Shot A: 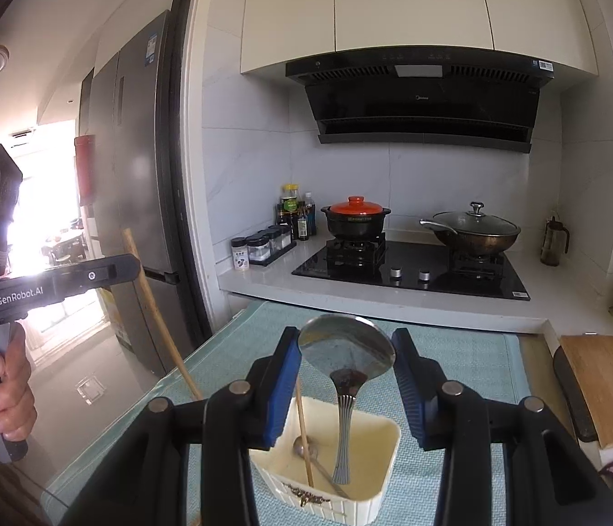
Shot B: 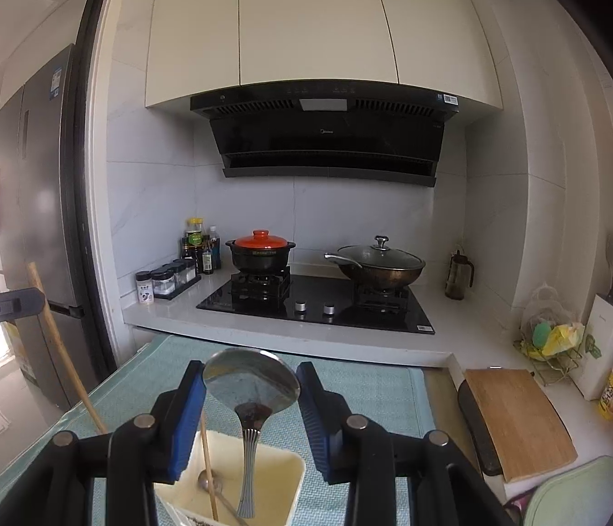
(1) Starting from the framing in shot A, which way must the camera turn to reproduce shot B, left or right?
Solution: right
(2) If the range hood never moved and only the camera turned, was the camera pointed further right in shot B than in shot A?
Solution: yes
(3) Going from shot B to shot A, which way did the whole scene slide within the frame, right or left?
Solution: right
